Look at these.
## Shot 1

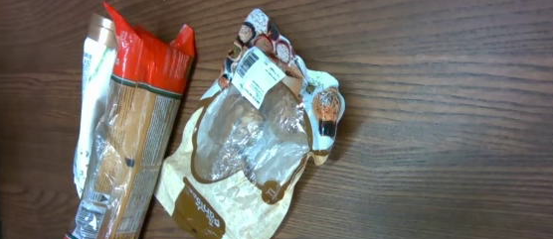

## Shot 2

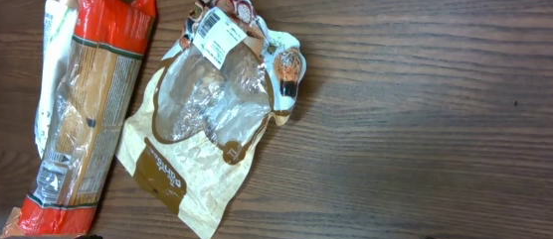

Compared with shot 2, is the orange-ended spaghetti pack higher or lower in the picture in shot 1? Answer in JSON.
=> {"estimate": "lower"}
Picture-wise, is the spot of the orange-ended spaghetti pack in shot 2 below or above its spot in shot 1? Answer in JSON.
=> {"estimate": "above"}
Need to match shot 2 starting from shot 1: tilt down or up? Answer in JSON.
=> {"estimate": "down"}
